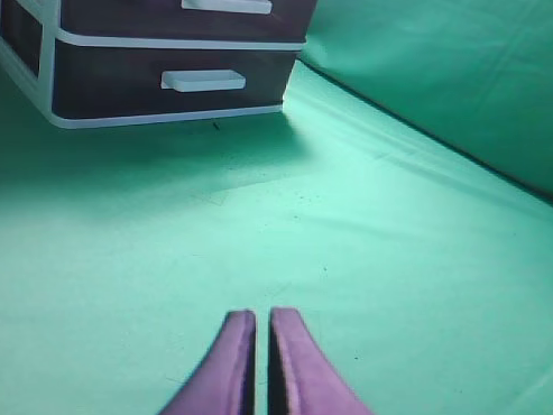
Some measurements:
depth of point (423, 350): 460 mm
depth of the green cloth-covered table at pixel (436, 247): 605 mm
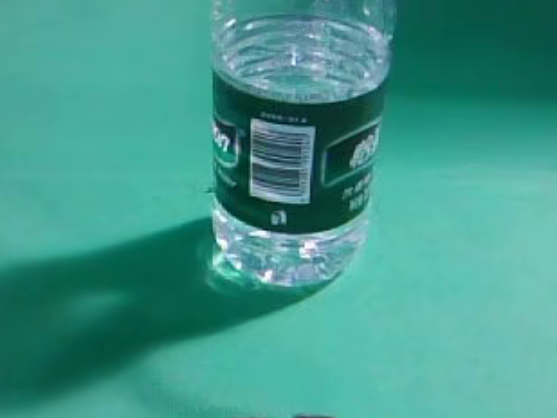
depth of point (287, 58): 283 mm
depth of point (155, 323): 319 mm
